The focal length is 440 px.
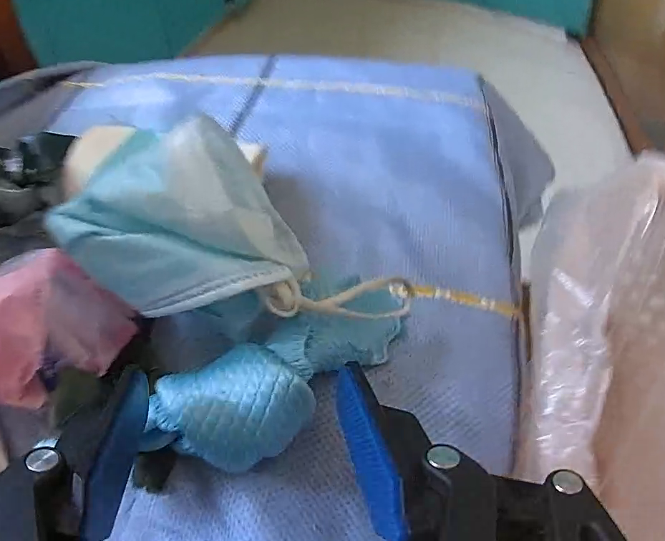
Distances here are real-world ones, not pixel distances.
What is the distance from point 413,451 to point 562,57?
1608 millimetres

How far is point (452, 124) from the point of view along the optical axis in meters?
0.257

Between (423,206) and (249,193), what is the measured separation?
0.371 feet

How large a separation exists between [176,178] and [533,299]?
4.91 inches

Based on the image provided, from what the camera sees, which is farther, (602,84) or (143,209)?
(602,84)

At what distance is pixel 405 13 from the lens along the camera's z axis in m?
1.338

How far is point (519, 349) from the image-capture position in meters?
0.172

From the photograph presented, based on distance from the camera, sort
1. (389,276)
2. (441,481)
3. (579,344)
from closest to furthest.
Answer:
(441,481), (579,344), (389,276)

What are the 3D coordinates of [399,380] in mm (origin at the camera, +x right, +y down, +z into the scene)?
(26, 41, 164)

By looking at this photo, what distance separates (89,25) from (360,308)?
867 millimetres

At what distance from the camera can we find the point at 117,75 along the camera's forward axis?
307mm

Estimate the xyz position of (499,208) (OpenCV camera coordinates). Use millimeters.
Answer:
(87, -31, 216)

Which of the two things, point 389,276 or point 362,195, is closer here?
point 389,276

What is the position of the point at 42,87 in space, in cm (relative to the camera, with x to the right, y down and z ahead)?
(-25.1, -16.7, 30.5)

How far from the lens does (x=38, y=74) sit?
29.4cm

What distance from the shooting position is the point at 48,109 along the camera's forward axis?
0.287 metres

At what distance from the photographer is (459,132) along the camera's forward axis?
252mm

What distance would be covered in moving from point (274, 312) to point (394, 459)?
0.209 ft

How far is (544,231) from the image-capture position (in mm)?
162

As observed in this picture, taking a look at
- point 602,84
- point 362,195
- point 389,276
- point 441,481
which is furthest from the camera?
point 602,84

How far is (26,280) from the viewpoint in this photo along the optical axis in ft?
0.382

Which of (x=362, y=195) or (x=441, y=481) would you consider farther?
(x=362, y=195)

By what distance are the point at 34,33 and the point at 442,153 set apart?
2.402 ft
